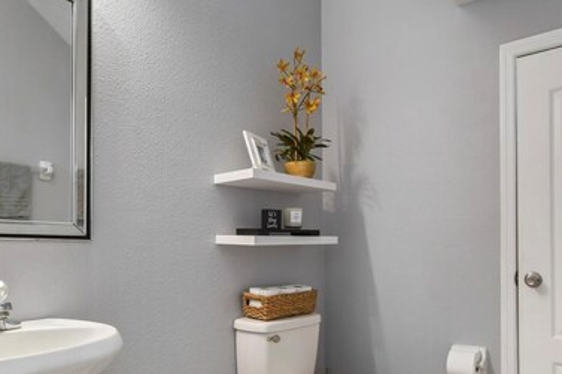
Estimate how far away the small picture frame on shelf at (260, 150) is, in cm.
204.1
